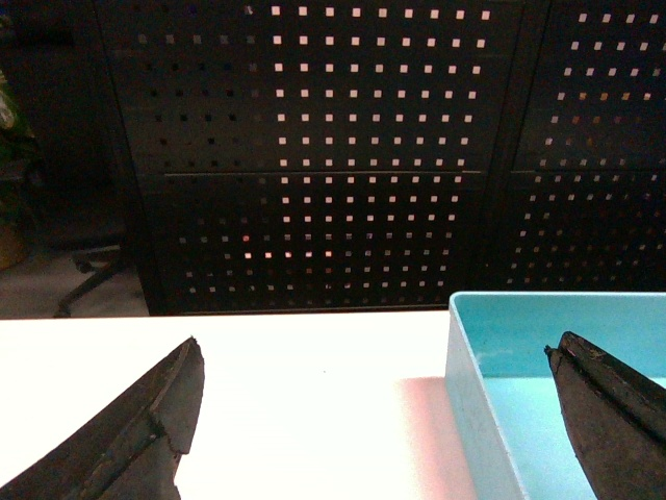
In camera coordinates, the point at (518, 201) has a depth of 0.78 m.
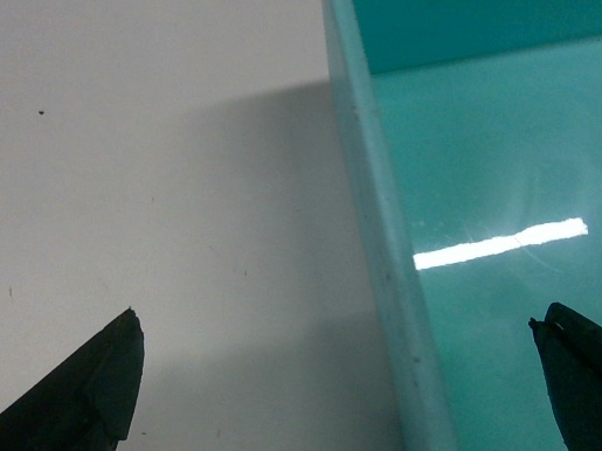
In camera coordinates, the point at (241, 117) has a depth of 0.20 m.
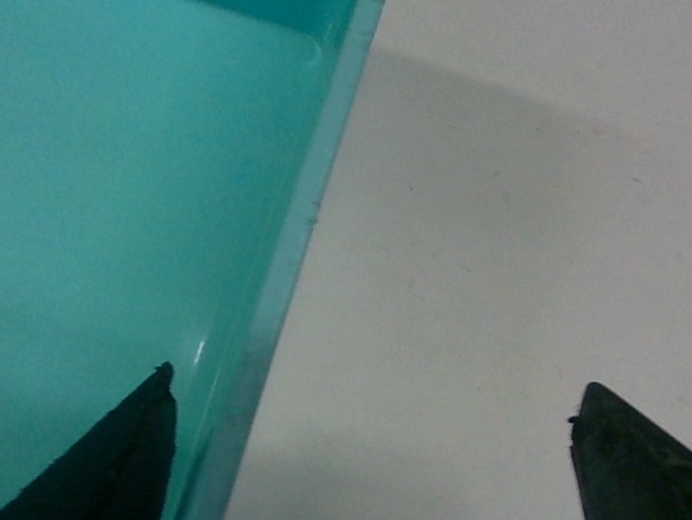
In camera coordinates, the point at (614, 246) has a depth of 0.19 m.
